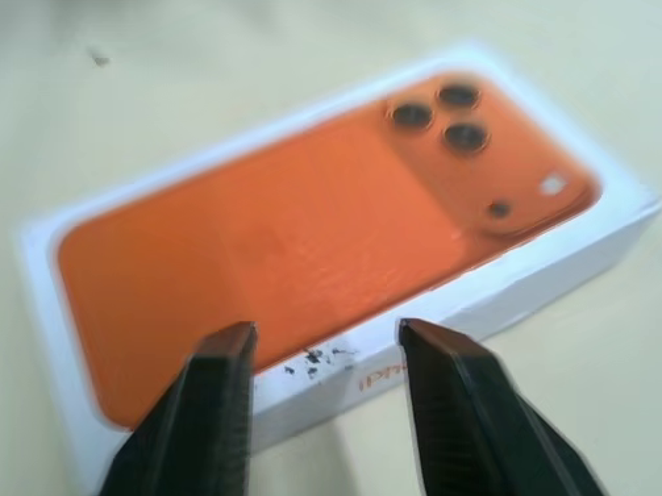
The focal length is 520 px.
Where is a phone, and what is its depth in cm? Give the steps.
Location: (307, 236)
Edges: (79, 338), (540, 130)
Apparent span = sqrt((540 - 79)**2 + (338 - 130)**2) = 506 px
Real span ~ 14.5 cm
Distance = focal length * real span / apparent span = 520 * 14.5 / 506 = 14.9 cm
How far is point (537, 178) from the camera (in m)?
0.148
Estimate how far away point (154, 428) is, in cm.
6.7
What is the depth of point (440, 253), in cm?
13.7
